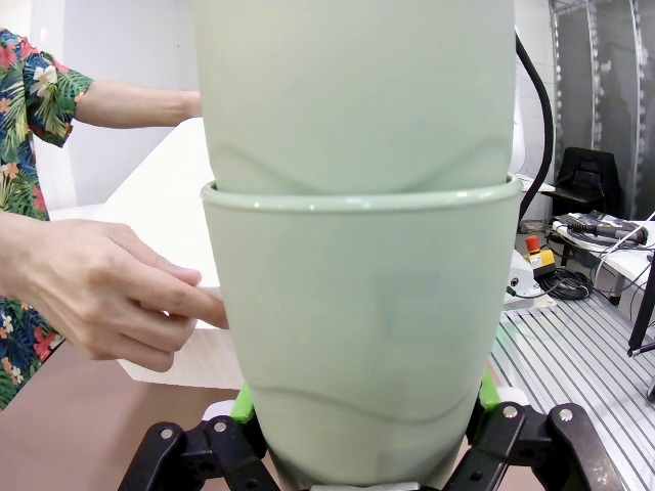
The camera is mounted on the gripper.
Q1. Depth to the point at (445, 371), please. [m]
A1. roughly 0.075 metres

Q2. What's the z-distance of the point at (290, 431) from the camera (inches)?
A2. roughly 3.4 inches

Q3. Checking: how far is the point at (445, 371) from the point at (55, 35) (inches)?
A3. roughly 86.5 inches

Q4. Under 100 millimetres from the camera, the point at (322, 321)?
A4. yes

